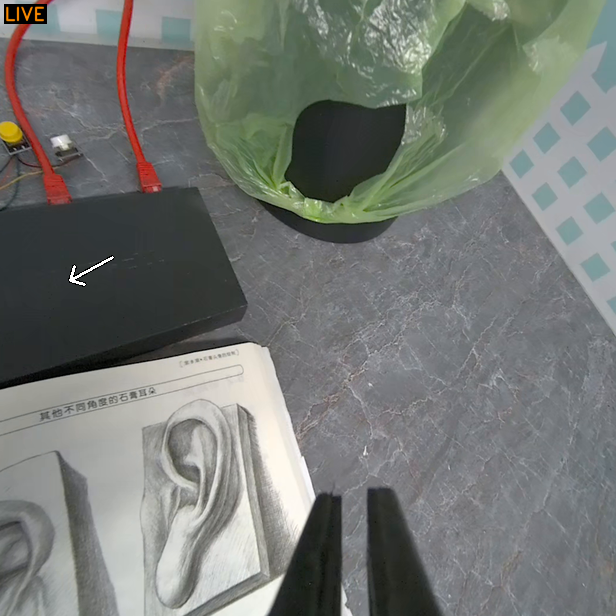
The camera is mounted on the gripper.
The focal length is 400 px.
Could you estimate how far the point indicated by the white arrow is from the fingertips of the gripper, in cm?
The point indicated by the white arrow is 22.5 cm away.

